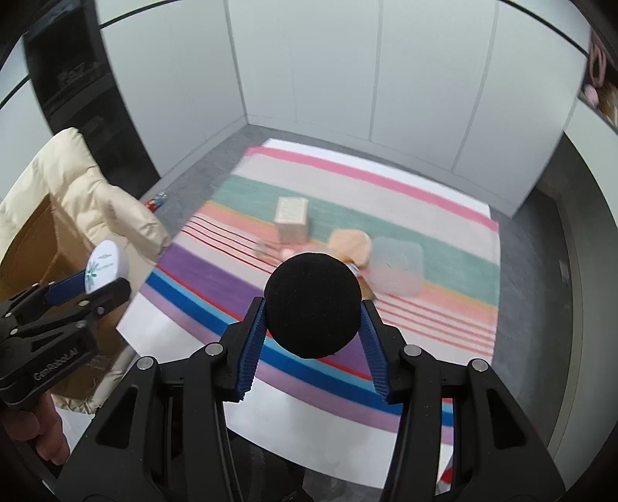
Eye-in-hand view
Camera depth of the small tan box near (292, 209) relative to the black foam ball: farther.
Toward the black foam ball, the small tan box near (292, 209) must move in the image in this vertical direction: down.
